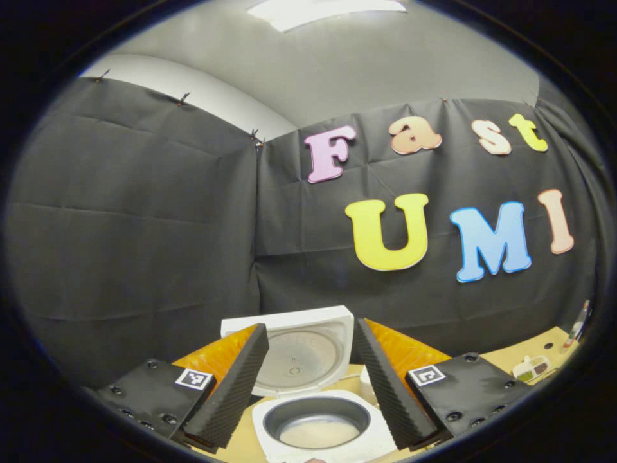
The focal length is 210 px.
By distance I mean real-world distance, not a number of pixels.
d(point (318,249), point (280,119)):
268.8 cm
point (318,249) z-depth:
92.2 cm
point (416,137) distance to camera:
75.0 cm
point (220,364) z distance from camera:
8.2 cm
